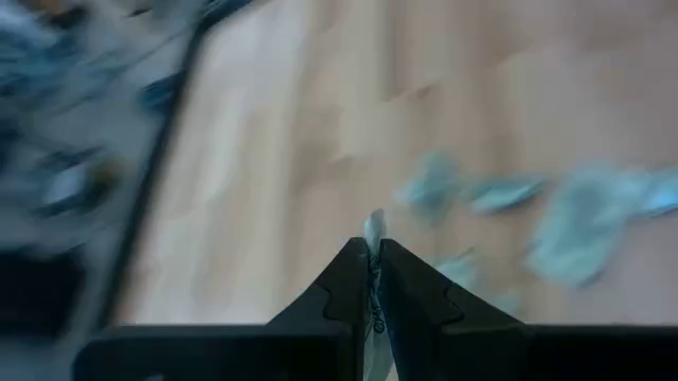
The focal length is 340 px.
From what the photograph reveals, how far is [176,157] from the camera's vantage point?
1.415ft

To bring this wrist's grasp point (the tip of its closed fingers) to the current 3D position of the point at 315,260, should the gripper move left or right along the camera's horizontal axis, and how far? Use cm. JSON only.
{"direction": "left", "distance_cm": 3.0}

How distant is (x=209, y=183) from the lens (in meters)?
0.37

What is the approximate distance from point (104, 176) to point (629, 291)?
3202 millimetres

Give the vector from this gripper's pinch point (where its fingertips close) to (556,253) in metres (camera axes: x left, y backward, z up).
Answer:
(-0.099, -0.064, -0.011)

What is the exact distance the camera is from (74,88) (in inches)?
127.29

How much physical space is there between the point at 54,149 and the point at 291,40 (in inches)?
133.64

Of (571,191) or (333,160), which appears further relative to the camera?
(333,160)

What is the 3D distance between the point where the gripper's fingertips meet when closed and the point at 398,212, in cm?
12.8

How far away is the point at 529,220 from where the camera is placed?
18.8 cm

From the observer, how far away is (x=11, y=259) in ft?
6.39

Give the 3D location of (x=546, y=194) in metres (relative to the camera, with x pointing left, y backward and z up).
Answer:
(-0.113, -0.189, 0.000)

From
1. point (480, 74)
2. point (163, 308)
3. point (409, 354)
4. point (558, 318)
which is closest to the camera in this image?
point (409, 354)

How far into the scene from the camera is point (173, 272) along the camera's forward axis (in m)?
0.34

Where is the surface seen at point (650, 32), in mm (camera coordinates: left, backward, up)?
(-176, -194, 92)

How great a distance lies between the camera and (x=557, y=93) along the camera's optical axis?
208mm

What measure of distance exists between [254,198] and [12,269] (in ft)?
8.08

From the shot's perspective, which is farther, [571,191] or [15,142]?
[15,142]

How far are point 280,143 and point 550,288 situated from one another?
0.25 m

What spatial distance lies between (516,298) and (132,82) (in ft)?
12.39

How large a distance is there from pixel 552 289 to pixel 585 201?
0.05m

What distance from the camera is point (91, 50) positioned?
10.787 feet

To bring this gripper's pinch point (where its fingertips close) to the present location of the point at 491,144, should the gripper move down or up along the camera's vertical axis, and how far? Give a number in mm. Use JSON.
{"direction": "up", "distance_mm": 51}

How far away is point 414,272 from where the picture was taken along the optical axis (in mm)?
80

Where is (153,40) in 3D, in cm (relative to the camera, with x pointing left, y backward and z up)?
(178.2, -320.4, 144.4)

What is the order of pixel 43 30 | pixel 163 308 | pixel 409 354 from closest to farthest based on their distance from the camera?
pixel 409 354, pixel 163 308, pixel 43 30

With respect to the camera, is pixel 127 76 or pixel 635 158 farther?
pixel 127 76
